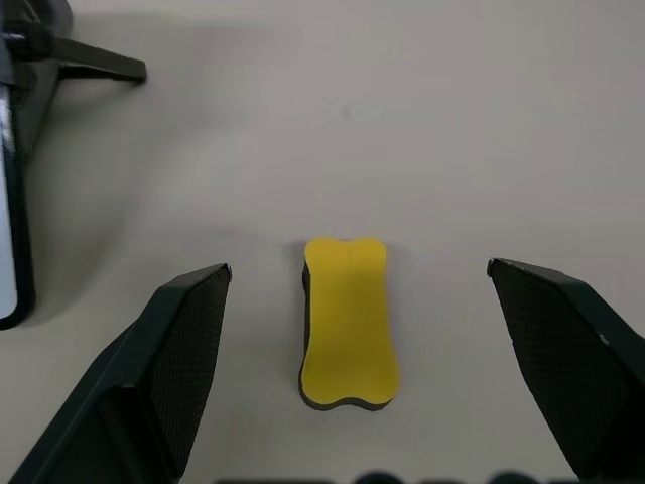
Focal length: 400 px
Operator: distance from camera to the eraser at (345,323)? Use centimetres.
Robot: 16.2 centimetres.
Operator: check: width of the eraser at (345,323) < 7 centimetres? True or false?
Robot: True.
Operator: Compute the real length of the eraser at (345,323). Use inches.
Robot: 2.7 inches.
